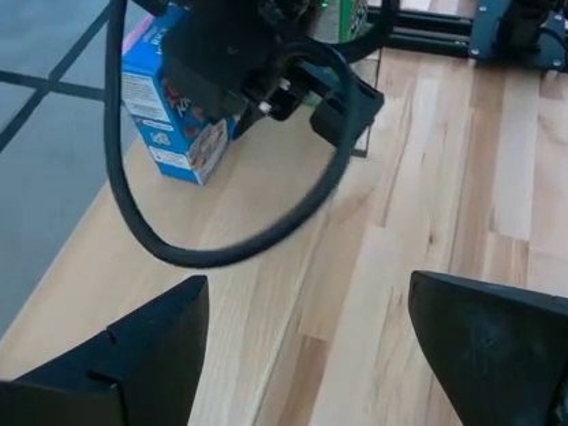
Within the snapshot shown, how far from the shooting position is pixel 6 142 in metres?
1.807

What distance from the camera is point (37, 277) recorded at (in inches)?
56.82

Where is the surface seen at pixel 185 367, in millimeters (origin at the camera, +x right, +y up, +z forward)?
(-19, -30, 85)

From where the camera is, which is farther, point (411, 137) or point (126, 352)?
point (411, 137)

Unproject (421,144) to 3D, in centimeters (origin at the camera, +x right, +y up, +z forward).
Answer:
(17.9, 9.0, 58.7)

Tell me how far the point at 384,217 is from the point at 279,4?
33.6 centimetres

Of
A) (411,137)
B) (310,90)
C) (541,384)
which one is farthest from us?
(411,137)

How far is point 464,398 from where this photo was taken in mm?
82

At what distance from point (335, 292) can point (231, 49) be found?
1.025 feet

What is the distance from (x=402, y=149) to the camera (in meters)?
0.583

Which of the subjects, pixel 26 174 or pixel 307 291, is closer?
pixel 307 291

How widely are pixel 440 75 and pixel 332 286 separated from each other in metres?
0.374

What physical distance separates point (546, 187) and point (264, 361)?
42.5 centimetres

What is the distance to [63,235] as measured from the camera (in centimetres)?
152.9

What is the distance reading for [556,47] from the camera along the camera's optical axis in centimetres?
63.6

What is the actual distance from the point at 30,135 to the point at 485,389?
2.093m

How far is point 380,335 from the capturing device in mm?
450

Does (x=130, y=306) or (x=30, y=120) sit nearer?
(x=130, y=306)

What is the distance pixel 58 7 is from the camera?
234.9 cm

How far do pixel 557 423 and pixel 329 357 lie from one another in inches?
15.63

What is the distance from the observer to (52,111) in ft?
6.216

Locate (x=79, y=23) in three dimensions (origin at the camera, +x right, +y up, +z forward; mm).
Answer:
(-1060, 982, 2246)

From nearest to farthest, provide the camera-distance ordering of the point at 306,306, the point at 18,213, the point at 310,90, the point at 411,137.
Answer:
the point at 310,90
the point at 306,306
the point at 411,137
the point at 18,213
